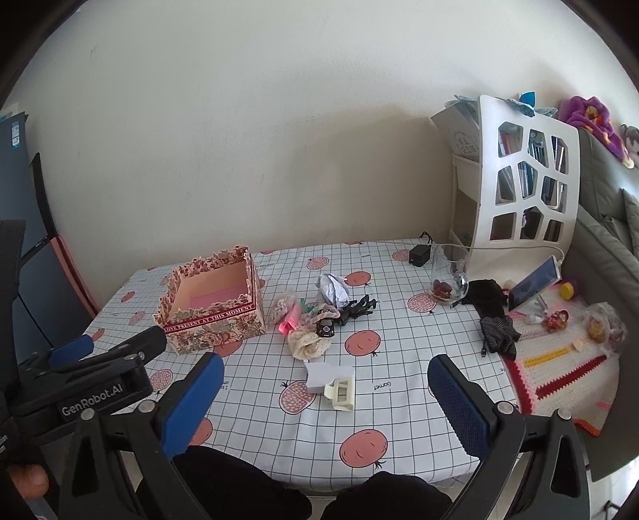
Identify whichever of the surface at <306, 264> and the surface at <218, 372> lies farther from the camera. Answer: The surface at <306, 264>.
Identify whichever of the surface at <480, 412> and the black charger located at <419, 254> lies farther from the camera. Answer: The black charger located at <419, 254>.
Identify whichever of the surface at <428, 201> and the surface at <312, 121> lies farther from the camera. Answer: The surface at <428, 201>.
Identify whichever of the surface at <297, 254> and the surface at <350, 415> lies farther from the camera. Answer: The surface at <297, 254>.
Length of the straight line joining the black charger located at <419, 254> and the surface at <428, 201>, in cm? Round it. Answer: About 26 cm.
